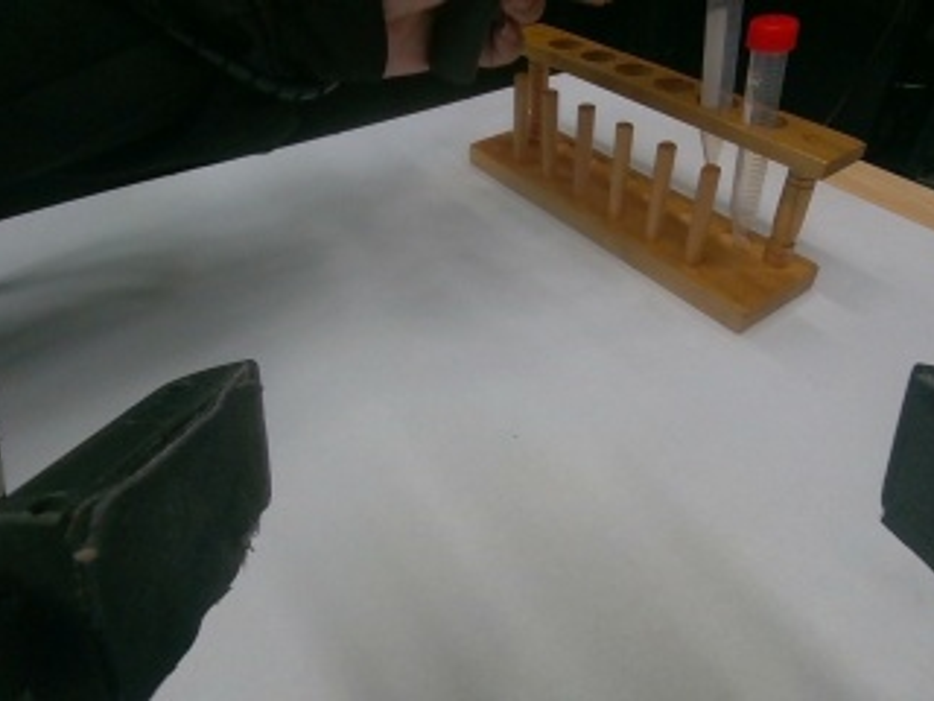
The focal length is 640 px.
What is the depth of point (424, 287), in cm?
35.5
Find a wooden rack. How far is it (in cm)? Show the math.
Location: (658, 226)
Endpoints: (625, 257), (694, 80)
Size in the image = sqrt((694 - 625)^2 + (257 - 80)^2) = 190 px
Actual size: about 10.4 cm
Distance from the camera = focal length * actual size / size in the image = 640 * 10.4 / 190 = 35.0 cm
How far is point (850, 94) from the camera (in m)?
1.38
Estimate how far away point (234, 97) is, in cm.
29.0
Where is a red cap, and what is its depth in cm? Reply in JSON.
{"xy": [783, 36], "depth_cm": 28.5}
